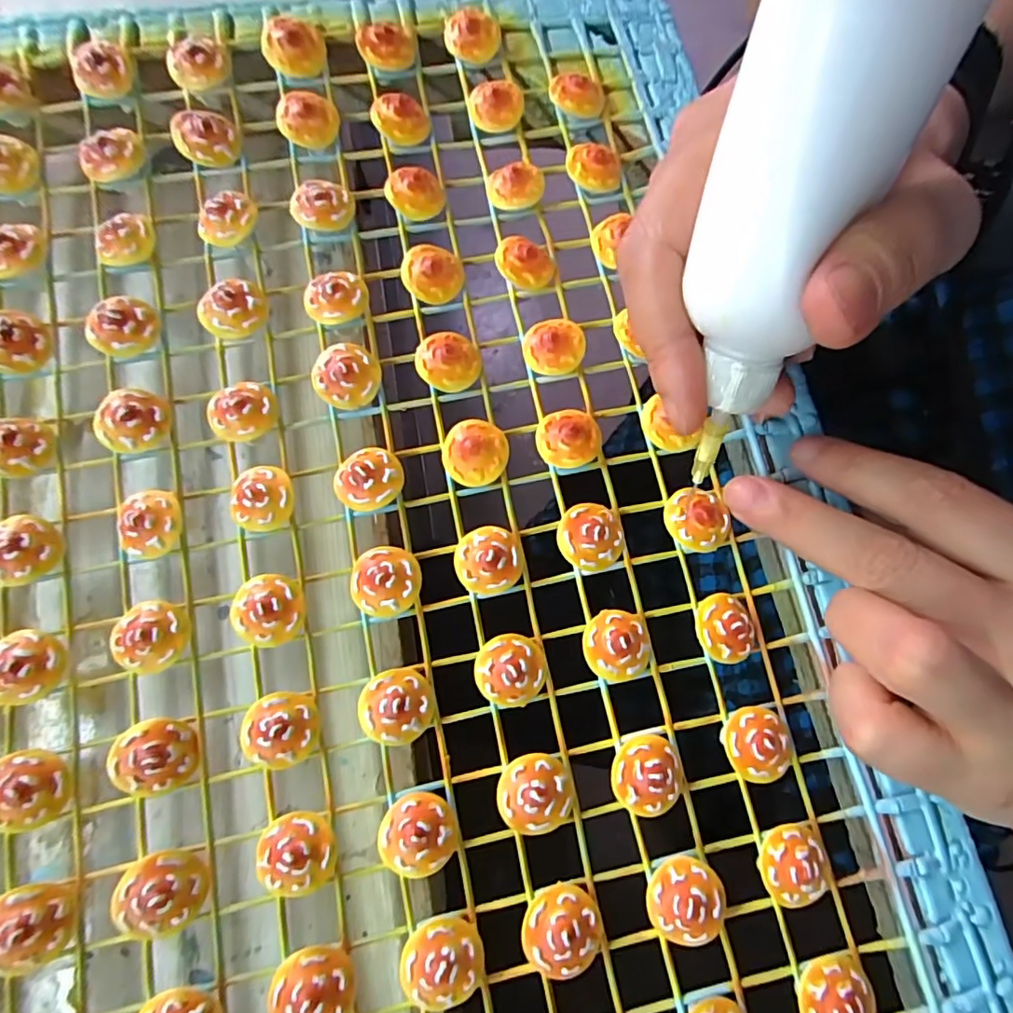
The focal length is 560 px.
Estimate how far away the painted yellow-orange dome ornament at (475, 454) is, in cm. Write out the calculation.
Edge pixels: (475, 419), (475, 488)
Actual size: about 2.1 cm
Apparent size = 488 - 419 = 69 px
Depth = focal length * actual size / apparent size = 560 * 2.1 / 69 = 17.0 cm
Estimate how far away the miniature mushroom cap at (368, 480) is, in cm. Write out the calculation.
Edge pixels: (333, 481), (404, 481)
Actual size: about 2.1 cm
Apparent size = 404 - 333 = 71 px
Depth = focal length * actual size / apparent size = 560 * 2.1 / 71 = 16.6 cm
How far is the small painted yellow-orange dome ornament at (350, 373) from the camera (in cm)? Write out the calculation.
Edge pixels: (310, 376), (381, 376)
Actual size: about 2.2 cm
Apparent size = 381 - 310 = 71 px
Depth = focal length * actual size / apparent size = 560 * 2.2 / 71 = 17.4 cm
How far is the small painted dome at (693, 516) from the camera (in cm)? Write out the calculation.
Edge pixels: (664, 521), (731, 521)
Actual size: about 2.0 cm
Apparent size = 731 - 664 = 67 px
Depth = focal length * actual size / apparent size = 560 * 2.0 / 67 = 16.7 cm
